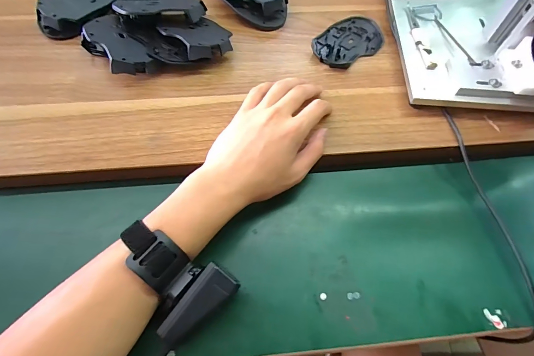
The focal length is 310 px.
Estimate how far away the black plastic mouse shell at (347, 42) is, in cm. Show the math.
Endpoints: (316, 57), (378, 26)
Real span ~ 9.6 cm
Span in pixels = sqrt((378 - 316)**2 + (57 - 26)**2) = 69 px
Depth = focal length * real span / span in pixels = 310 * 9.6 / 69 = 43.1 cm
